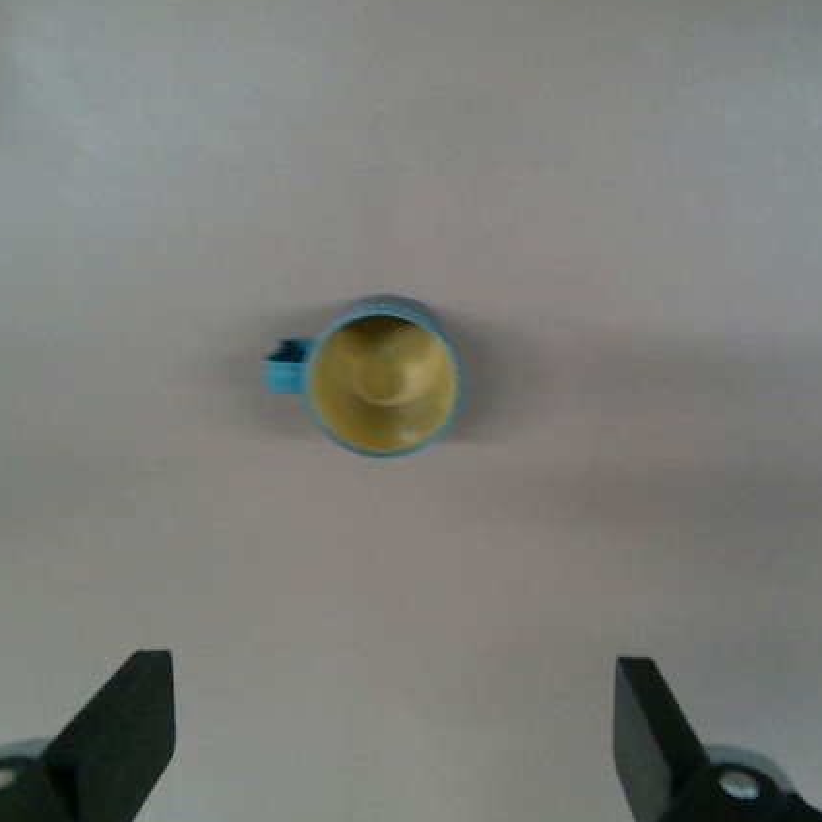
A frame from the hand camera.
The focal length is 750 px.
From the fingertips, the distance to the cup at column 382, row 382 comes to 33.7 centimeters.
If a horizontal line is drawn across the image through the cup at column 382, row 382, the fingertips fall below it.
